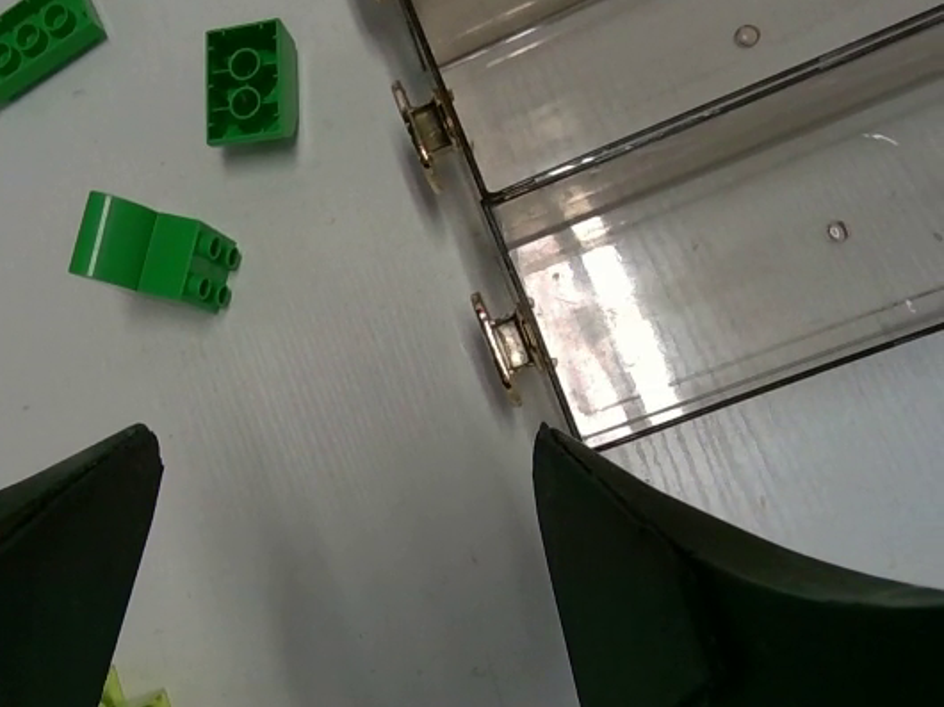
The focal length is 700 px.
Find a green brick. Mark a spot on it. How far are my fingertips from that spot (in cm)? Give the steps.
Where the fingertips would meet: pixel (345, 444), depth ≈ 14.9 cm
Green brick: pixel (253, 57), depth ≈ 27.7 cm
Forward = object depth - fingertip depth = 27.7 - 14.9 = 12.8 cm
Right of the fingertips ≈ -4.2 cm
Down from the fingertips ≈ -14.0 cm
Straight-line distance = √(forward² + right² + down²) = √(12.8² + (-4.2)² + (-14.0)²) = 19.4 cm
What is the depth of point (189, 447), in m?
0.288
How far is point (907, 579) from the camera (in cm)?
22.6
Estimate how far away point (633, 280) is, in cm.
25.4
